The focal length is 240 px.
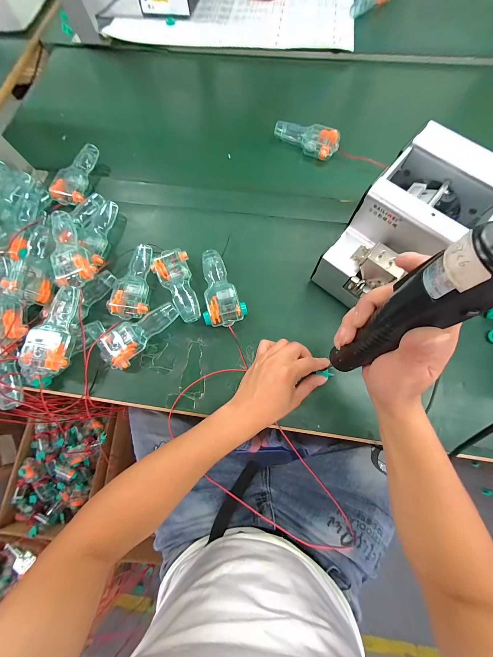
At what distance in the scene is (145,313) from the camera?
0.38 metres

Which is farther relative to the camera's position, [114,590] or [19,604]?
[114,590]

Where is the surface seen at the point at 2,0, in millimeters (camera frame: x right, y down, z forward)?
(-553, -743, 554)

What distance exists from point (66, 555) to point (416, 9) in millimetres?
1510

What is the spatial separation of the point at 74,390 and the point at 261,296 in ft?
1.10

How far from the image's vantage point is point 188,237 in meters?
0.43

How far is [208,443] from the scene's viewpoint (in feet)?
0.95

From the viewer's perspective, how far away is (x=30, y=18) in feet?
2.00

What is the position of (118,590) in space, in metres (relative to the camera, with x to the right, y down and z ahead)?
(-0.413, 0.846, 0.789)

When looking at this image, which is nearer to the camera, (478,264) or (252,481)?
(478,264)

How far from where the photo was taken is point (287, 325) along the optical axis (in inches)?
15.32

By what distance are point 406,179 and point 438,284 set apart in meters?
0.26

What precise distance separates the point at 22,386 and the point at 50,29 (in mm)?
888

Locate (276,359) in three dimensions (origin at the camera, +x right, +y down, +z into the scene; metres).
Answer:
(0.039, 0.039, 0.313)

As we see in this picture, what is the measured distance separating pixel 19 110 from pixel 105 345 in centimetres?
65.2

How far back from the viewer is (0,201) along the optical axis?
380mm

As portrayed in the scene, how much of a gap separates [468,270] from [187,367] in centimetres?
33.3

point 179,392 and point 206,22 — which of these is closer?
point 179,392

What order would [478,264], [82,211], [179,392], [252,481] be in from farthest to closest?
[252,481]
[82,211]
[179,392]
[478,264]

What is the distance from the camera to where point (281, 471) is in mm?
503

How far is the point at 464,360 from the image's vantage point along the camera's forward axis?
363 mm

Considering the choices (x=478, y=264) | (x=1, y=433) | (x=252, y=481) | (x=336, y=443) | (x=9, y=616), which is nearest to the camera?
(x=478, y=264)

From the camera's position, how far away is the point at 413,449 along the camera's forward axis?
226 mm
